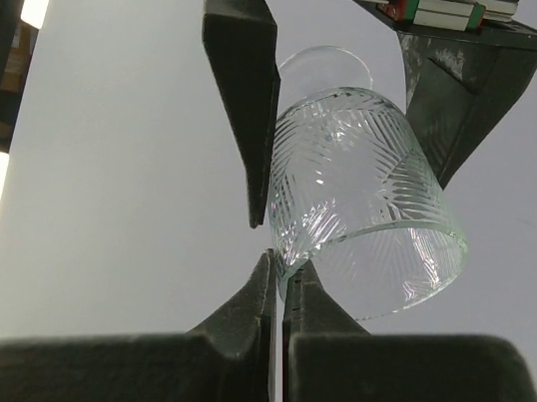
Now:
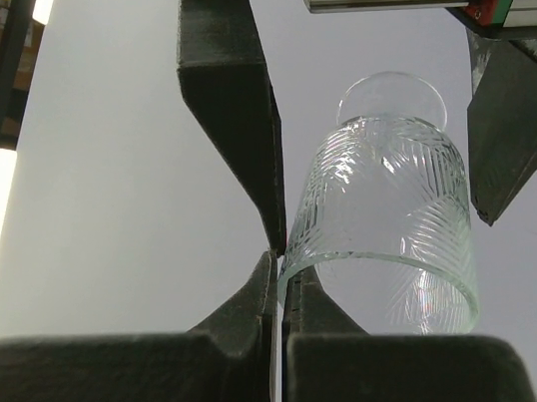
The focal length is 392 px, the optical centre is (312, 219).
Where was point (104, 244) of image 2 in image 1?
[100, 242]
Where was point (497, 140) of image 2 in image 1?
moved
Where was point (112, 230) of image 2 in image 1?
[108, 228]
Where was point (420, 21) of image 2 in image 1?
hidden
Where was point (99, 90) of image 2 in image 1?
[95, 90]
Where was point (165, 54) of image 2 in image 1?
[162, 55]
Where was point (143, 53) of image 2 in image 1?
[140, 54]
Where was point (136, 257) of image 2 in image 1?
[132, 254]
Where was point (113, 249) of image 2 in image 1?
[109, 247]
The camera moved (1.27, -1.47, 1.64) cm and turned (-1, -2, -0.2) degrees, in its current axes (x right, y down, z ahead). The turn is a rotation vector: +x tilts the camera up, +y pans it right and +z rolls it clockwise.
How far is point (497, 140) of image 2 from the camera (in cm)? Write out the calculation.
In image 1: it moved, so can't triangulate
Estimated depth ≈ 15.3 cm
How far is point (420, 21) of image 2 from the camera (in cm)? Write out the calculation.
In image 1: hidden, so can't triangulate
Estimated depth ≈ 49.2 cm
